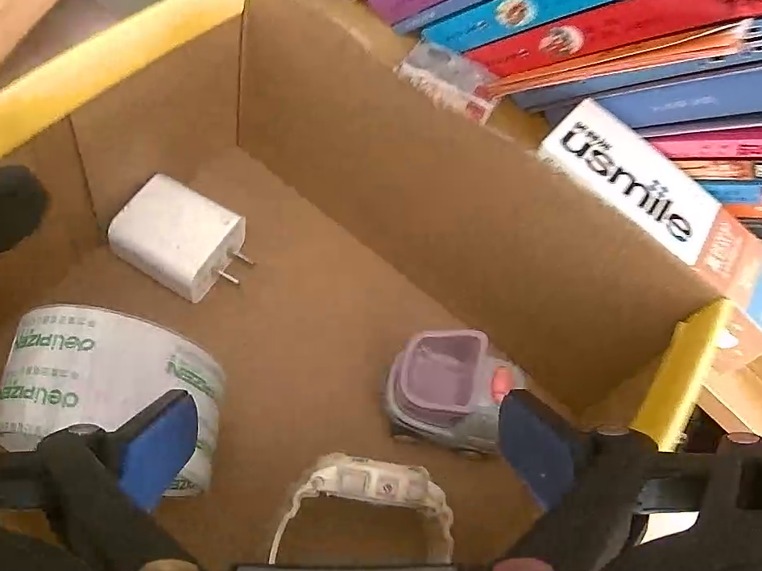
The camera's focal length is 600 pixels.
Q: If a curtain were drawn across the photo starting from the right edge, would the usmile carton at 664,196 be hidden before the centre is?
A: yes
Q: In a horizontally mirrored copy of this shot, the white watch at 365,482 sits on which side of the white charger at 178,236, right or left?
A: left
